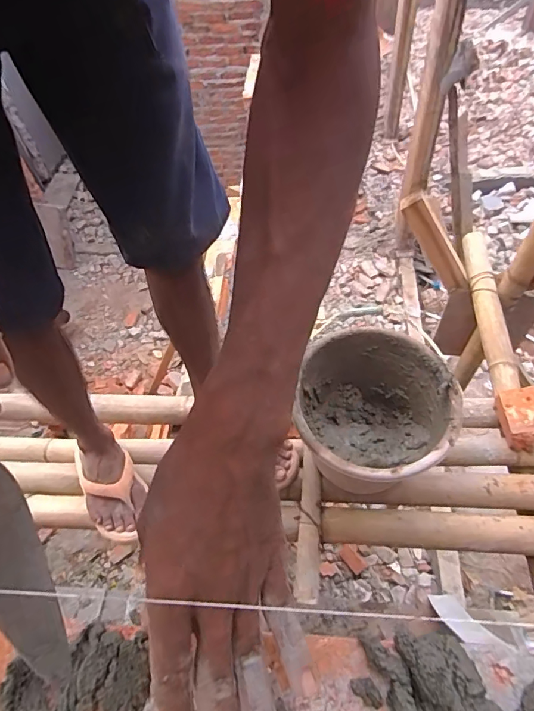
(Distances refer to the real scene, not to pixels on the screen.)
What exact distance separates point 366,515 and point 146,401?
51.0 centimetres

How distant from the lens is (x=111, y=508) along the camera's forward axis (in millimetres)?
796

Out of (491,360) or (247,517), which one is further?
(491,360)

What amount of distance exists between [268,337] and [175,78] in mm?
364

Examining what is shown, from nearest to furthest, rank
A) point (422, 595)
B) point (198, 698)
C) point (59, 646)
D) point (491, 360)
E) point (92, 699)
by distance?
point (198, 698)
point (59, 646)
point (92, 699)
point (491, 360)
point (422, 595)

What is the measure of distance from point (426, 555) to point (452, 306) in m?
1.87

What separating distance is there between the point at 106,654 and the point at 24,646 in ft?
0.31

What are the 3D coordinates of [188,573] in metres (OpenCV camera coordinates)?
(-0.039, 0.109, 0.222)

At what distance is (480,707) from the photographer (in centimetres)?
24.3

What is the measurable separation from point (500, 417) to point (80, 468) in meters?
0.80

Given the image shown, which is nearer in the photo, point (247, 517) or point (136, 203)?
point (247, 517)

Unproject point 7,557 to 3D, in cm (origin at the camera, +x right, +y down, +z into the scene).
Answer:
(-17.1, 13.3, 29.6)

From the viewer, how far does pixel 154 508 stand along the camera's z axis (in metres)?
0.24

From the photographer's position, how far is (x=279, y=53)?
252 millimetres

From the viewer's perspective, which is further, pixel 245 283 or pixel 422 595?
pixel 422 595

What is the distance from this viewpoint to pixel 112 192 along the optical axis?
0.55 m

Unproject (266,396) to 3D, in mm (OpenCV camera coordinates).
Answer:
(0, 23, 244)

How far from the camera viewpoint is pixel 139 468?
2.880ft

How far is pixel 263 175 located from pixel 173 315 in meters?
0.44

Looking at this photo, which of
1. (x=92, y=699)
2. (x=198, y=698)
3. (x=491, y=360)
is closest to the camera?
(x=198, y=698)

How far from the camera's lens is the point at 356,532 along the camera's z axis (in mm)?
782

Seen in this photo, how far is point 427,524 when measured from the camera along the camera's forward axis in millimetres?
759

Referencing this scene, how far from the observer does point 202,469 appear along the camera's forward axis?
236 mm
